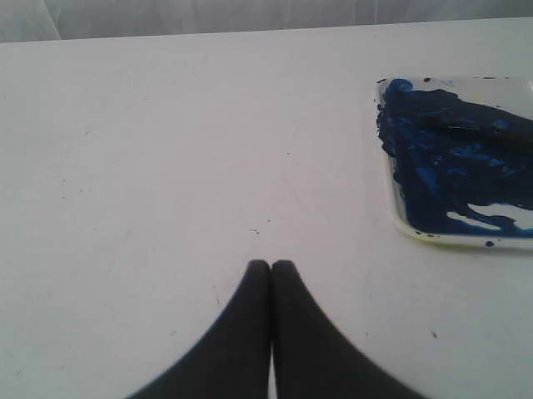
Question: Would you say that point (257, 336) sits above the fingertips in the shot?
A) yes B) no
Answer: B) no

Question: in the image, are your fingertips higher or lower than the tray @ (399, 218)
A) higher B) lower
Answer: B) lower

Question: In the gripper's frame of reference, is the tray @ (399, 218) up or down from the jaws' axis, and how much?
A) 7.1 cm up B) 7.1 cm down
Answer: B) 7.1 cm down

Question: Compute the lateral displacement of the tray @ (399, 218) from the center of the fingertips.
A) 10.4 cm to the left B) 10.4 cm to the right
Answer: B) 10.4 cm to the right

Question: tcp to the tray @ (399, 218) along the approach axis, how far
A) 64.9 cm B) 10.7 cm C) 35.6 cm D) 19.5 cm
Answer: D) 19.5 cm

